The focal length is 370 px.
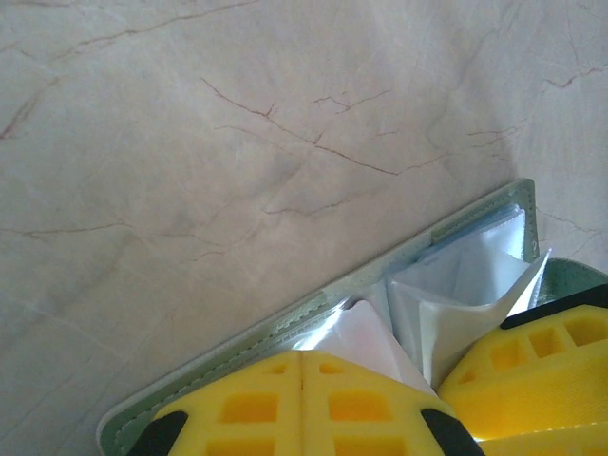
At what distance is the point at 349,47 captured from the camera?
9.5 centimetres

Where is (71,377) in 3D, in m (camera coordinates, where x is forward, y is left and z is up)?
(0.070, 0.043, -0.028)

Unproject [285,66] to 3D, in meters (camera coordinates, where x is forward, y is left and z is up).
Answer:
(0.086, 0.003, 0.038)

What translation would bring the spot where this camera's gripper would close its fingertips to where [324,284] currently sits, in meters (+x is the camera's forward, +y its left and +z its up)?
(0.008, -0.006, 0.020)

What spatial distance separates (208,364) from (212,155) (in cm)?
4.7

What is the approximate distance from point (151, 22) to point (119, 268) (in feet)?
0.155

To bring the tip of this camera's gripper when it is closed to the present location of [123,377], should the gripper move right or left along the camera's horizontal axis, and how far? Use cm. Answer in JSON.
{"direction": "left", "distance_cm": 3.6}

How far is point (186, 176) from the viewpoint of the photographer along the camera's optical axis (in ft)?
0.253

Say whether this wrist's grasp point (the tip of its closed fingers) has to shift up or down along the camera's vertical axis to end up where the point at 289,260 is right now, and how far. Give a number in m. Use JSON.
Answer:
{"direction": "up", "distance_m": 0.027}

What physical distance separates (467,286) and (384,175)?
0.197 ft

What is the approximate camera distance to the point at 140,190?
0.073 metres

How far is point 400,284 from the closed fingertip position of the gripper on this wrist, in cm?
4.1

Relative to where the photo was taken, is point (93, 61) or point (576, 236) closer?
point (93, 61)

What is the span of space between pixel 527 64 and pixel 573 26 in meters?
0.039

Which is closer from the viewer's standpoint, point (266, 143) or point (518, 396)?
point (266, 143)

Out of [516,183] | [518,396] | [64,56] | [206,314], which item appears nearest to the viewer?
[64,56]

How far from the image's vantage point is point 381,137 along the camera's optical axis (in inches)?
4.13

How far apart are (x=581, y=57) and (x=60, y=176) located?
0.674 ft

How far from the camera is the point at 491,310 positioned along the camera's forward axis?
12.6cm

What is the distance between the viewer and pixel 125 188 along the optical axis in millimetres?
71

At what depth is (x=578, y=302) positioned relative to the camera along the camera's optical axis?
0.118m

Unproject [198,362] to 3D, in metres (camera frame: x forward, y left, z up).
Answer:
(0.083, 0.022, -0.030)

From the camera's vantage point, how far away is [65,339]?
6.9 cm

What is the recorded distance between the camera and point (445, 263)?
0.126m

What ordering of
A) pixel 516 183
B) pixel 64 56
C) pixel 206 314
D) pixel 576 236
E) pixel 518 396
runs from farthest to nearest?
1. pixel 576 236
2. pixel 516 183
3. pixel 518 396
4. pixel 206 314
5. pixel 64 56

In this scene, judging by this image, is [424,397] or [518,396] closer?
[424,397]

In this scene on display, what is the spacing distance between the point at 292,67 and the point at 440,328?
0.088m
